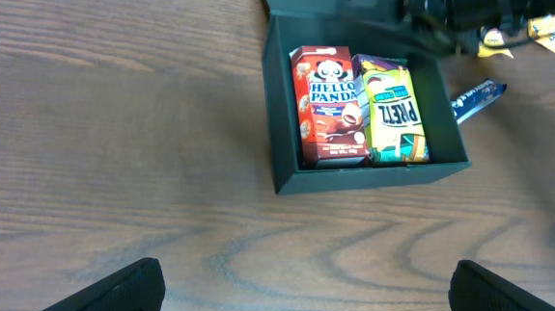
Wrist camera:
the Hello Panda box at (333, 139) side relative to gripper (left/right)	right
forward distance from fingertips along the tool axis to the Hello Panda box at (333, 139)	24.7 centimeters
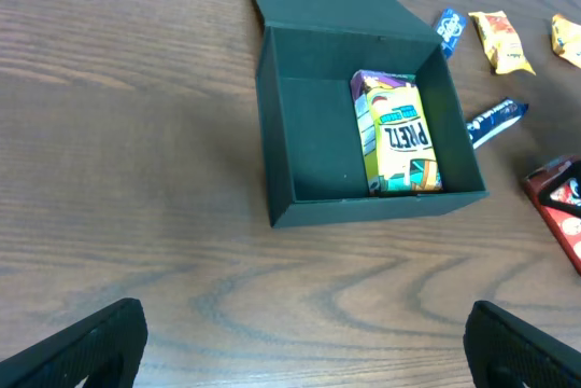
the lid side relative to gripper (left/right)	right
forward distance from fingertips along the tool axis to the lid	37.1 centimeters
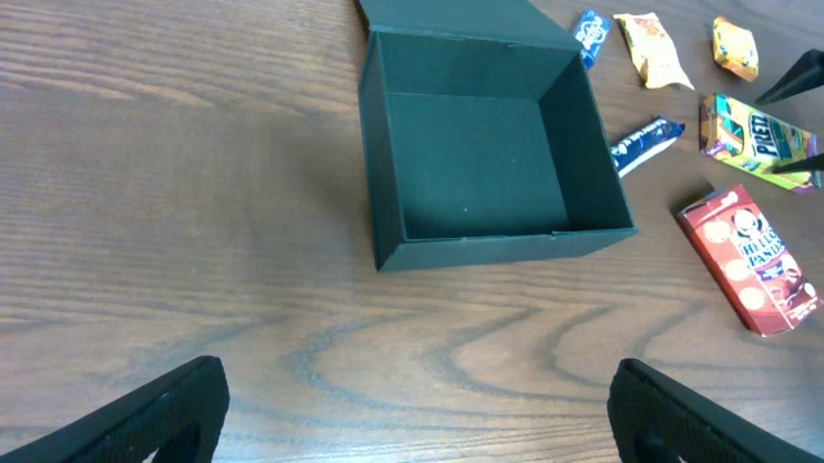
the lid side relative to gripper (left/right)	right
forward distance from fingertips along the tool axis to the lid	36.8 centimeters
